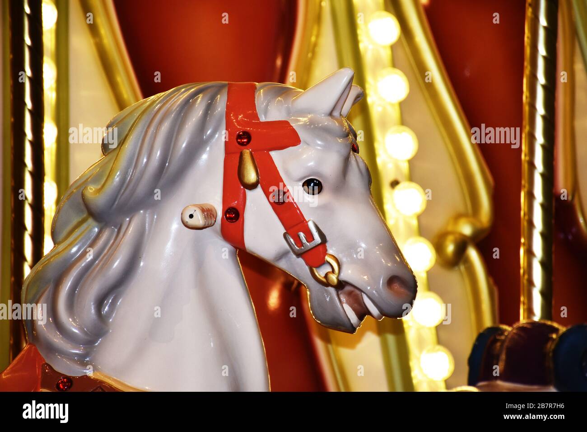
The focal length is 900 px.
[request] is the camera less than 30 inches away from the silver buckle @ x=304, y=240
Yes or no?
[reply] No.
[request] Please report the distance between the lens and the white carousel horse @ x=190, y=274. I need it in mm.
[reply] 1242 millimeters.
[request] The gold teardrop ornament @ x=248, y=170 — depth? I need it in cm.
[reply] 124.4 centimeters.
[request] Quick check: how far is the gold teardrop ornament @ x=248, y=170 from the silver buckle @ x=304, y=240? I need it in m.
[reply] 0.123 meters.
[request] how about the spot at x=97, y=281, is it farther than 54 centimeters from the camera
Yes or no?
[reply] Yes.
